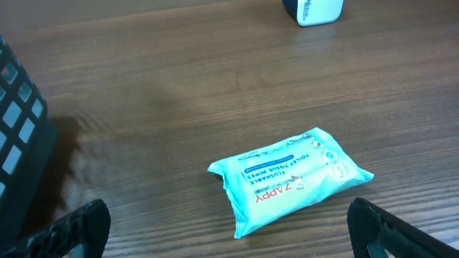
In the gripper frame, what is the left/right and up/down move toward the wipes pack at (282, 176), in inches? 1.9 inches right, 2.2 inches down.
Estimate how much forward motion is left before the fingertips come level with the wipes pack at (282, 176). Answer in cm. Approximately 9.6 centimetres.
